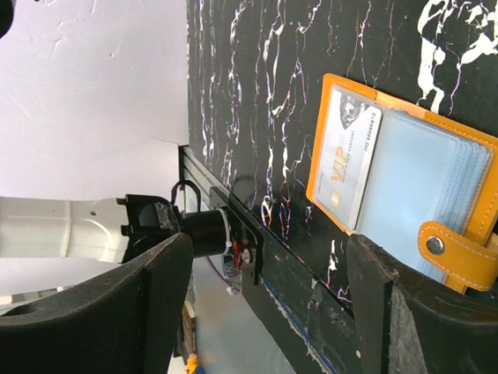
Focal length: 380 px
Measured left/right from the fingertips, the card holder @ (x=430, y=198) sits 0.082 m right.
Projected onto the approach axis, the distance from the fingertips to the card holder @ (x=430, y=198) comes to 0.043 m.
